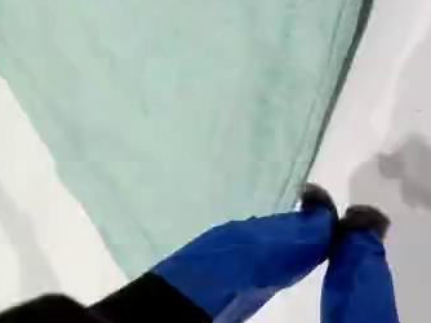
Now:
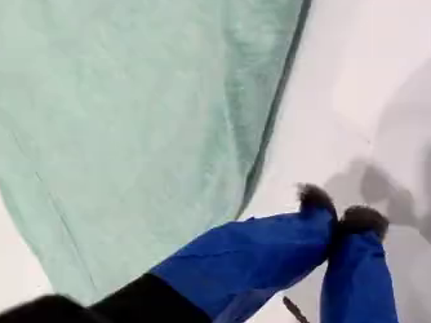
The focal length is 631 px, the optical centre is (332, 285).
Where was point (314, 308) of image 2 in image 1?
hidden
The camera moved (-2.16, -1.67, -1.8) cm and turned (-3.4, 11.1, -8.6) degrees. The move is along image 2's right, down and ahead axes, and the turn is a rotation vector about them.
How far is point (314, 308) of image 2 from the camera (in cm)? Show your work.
Same point in image 1: hidden, so can't triangulate
Estimated depth ≈ 23.4 cm
